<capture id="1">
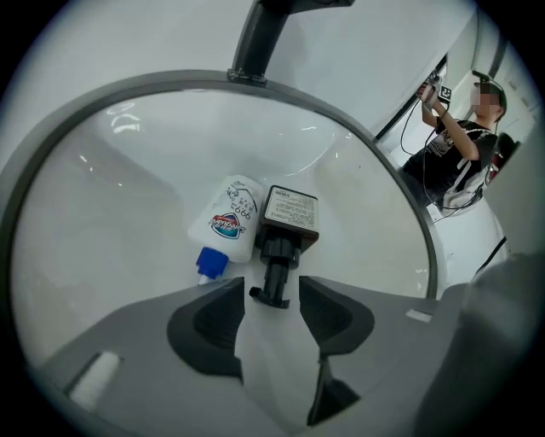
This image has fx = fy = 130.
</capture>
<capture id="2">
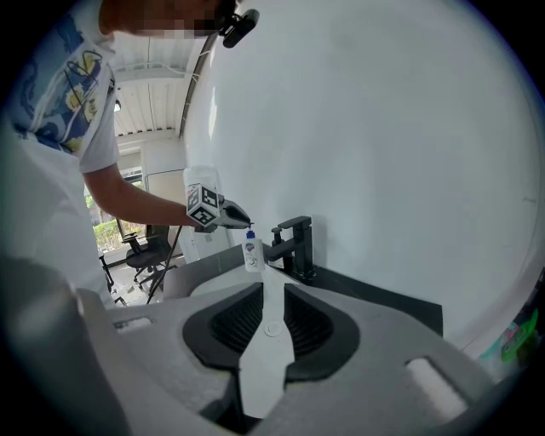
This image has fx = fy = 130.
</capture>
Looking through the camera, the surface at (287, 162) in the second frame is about 42.3cm away.
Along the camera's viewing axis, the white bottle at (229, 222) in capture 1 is 13.4cm out.
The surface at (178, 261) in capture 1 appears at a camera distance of 13.0cm.
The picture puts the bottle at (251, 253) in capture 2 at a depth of 40.4cm.
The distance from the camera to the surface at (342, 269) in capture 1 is 19.7cm.
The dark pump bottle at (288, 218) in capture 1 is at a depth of 14.6cm.
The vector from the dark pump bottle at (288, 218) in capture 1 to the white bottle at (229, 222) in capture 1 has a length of 6.5cm.
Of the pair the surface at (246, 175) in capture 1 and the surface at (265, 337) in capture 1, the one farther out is the surface at (246, 175) in capture 1.
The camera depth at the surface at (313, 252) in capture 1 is 20.4cm.
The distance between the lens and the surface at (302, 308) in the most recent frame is 7.7cm.
